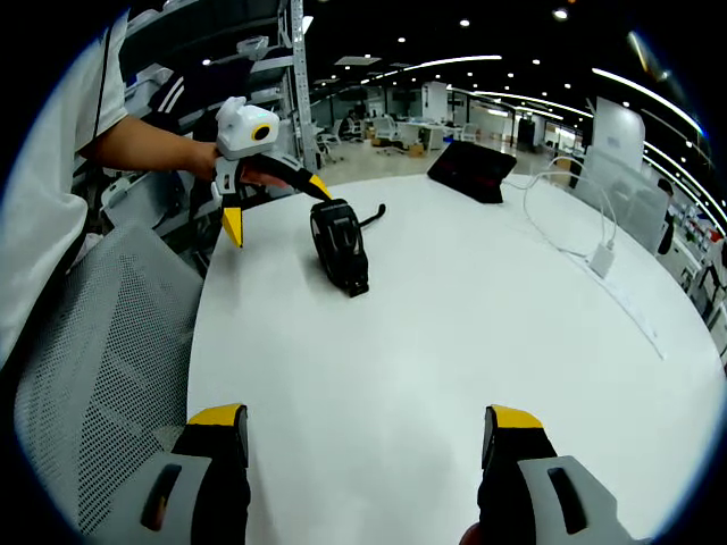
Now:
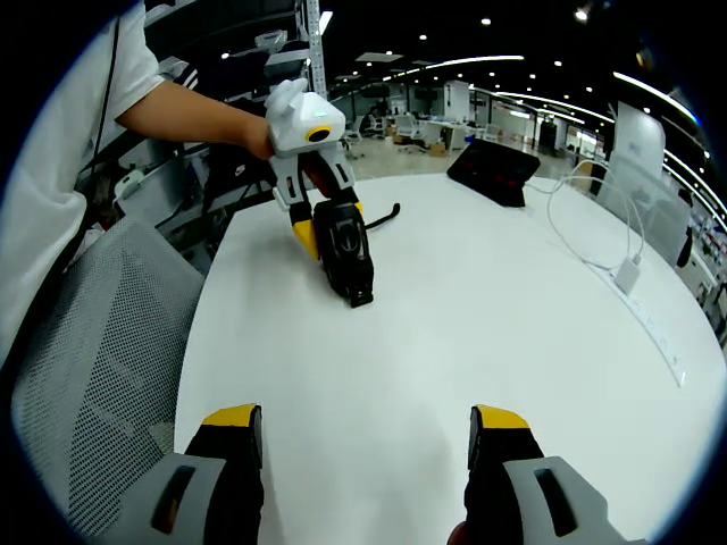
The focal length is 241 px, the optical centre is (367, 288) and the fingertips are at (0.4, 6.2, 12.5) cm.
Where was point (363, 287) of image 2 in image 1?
[360, 279]
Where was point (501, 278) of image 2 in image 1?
[483, 268]
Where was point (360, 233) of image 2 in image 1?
[356, 230]
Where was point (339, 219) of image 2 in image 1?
[336, 218]
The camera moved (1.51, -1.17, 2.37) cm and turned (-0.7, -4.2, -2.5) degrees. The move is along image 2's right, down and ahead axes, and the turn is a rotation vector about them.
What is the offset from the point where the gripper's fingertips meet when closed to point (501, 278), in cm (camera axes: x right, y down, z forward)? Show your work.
Same point in image 1: (483, 268)
Lens distortion: too large to triangulate
Estimated depth ≈ 25.3 cm
Right of the camera ≈ 15.8 cm
Down from the camera ≈ -1.1 cm
Offset = (right, down, depth) - fingertips = (15.8, -1.1, 25.3) - (0.4, 6.2, 12.5) = (15.4, -7.3, 12.8) cm
Is that point where the fingertips would close? no
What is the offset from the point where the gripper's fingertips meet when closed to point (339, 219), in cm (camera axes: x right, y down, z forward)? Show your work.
Same point in image 1: (336, 218)
Lens distortion: small
Corrected for the turn = (336, 218) rotated by (0.7, 4.2, 2.5) degrees = (357, 214)
Shift in x = 357 - 339 = 18 px
Pixels from centre = 357 - 367 = -10 px
Depth = (focal length × move right - pixels from centre × move ahead) / shift = (241 × 1.51 - (-10) × 2.37) / 18 = (363.91 - (-23.7)) / 18 = 387.61 / 18 = 21.5 cm
Right of the camera = (x - centre x) × depth / focal length = (339 - 367) × 21.5 / 241 = -2.5 cm
Down from the camera = (y - centre y) × depth / focal length = (219 - 288) × 21.5 / 241 = -6.2 cm
Offset = (right, down, depth) - fingertips = (-2.5, -6.2, 21.5) - (0.4, 6.2, 12.5) = (-2.9, -12.4, 9.0) cm
Is that point where the fingertips would close? no
